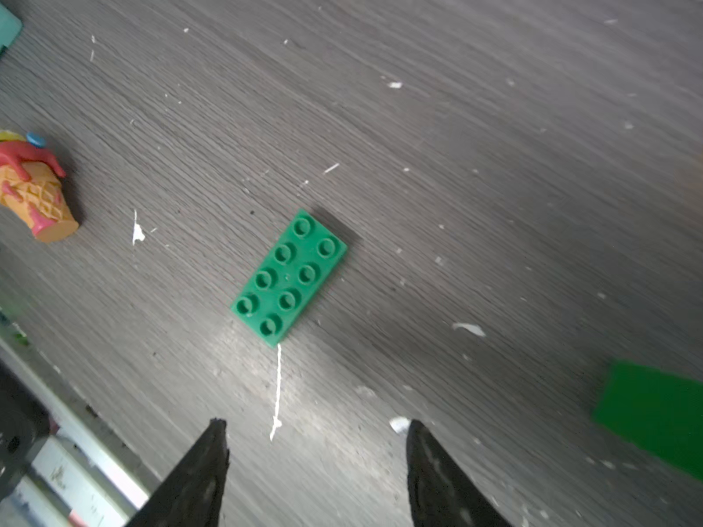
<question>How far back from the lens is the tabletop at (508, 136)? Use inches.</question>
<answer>6.5 in</answer>
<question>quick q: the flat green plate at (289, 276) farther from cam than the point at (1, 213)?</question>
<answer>nope</answer>
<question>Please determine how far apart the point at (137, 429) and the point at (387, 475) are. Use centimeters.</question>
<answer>14.7 cm</answer>
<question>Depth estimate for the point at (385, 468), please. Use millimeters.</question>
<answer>157 mm</answer>
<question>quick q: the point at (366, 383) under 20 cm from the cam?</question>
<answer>yep</answer>
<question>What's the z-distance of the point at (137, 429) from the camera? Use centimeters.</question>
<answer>16.4 cm</answer>
